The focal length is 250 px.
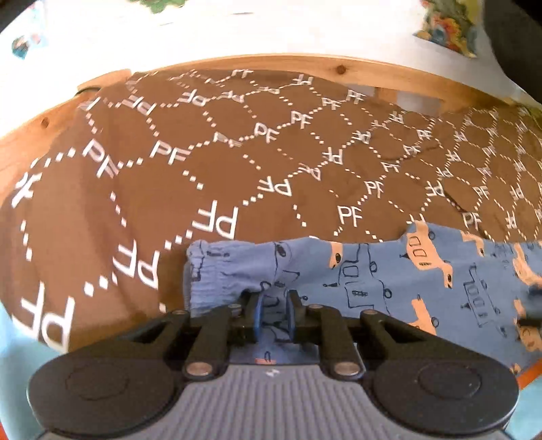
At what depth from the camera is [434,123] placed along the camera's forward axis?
16.94 inches

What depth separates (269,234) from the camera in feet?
0.750

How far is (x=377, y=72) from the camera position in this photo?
15.43 inches

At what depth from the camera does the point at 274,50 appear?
0.390 m

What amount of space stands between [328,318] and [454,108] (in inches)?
24.44

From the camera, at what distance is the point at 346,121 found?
1.276ft

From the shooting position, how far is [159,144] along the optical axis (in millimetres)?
216

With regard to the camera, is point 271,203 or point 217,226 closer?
point 217,226

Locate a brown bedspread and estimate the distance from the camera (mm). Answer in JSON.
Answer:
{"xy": [237, 169], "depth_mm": 256}

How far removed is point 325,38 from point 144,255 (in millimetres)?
502

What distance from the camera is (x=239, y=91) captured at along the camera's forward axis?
1.167 feet

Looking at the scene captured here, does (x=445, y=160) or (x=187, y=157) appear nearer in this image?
(x=187, y=157)

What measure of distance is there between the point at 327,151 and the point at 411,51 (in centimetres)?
38.1

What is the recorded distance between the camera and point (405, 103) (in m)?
0.424

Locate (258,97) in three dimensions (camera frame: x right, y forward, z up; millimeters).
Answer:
(-23, 358, 219)

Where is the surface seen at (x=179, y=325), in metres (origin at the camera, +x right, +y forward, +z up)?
(-0.032, 0.079, -0.031)

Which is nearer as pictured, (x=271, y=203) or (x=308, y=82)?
(x=271, y=203)

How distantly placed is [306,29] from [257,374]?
539 mm

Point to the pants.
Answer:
(389, 281)
